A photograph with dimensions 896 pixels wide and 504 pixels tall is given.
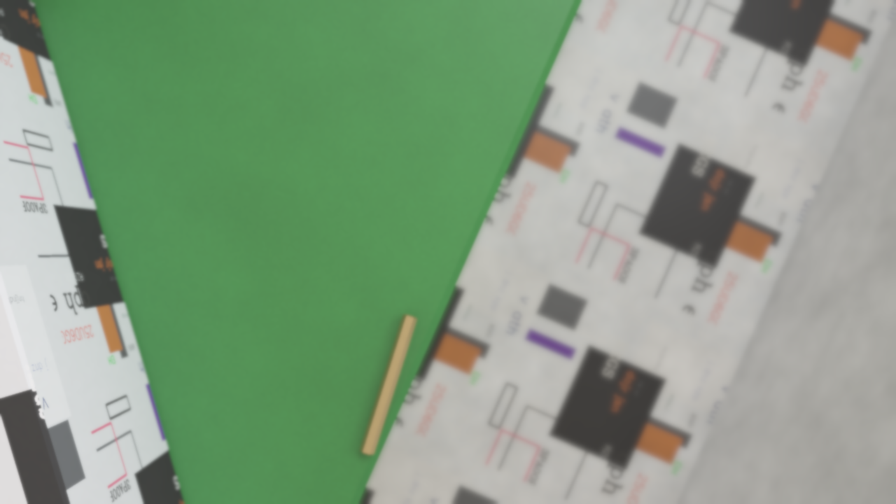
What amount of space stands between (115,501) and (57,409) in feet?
0.084

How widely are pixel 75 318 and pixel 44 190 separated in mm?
29

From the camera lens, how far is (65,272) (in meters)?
0.192

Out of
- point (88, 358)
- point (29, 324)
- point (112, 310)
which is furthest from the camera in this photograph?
point (112, 310)

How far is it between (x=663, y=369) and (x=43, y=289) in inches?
32.61

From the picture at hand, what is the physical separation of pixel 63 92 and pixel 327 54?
6.6 cm

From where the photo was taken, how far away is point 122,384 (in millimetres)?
204

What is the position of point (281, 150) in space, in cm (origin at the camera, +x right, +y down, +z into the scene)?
(-4.1, -2.5, 22.1)

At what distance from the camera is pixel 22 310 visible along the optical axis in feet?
0.554

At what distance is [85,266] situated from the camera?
0.204 meters

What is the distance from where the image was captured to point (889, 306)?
2.259 ft

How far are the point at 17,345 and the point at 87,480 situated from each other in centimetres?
3.0

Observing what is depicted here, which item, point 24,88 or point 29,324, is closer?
point 29,324

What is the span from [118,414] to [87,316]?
2.3 centimetres

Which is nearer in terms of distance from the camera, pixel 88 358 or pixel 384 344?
pixel 88 358

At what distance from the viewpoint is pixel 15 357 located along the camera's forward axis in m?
0.164

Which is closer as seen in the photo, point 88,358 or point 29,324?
point 29,324

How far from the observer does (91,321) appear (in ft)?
0.650

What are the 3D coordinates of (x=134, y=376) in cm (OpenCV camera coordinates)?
(-7.4, 3.0, 21.3)

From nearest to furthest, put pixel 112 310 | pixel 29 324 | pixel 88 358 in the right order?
1. pixel 29 324
2. pixel 88 358
3. pixel 112 310

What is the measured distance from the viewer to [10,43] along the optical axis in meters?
0.199

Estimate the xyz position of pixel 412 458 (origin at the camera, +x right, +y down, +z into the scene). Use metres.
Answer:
(-0.037, 0.217, 0.940)

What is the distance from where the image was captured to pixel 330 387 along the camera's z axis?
22.1 centimetres
